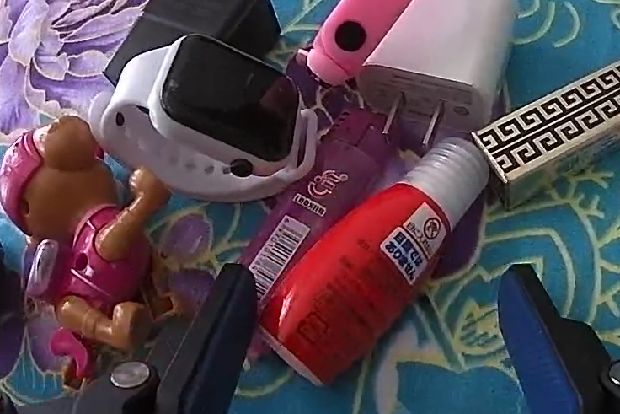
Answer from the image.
The real-world distance between the white smartwatch @ (206, 110) and the purple tube @ (307, 202) is approximately 0.04 m.
The direct distance between the black adapter @ (206, 10) and the gold-patterned box @ (593, 110) works out to 0.12 m.
A grasp on the red glue bottle requires a jaw opening of about 0.03 m.
Straight-line distance, the red glue bottle @ (367, 260) to the white charger @ (442, 51): 0.06 m.
The white smartwatch appears at a camera distance of 0.12 m.
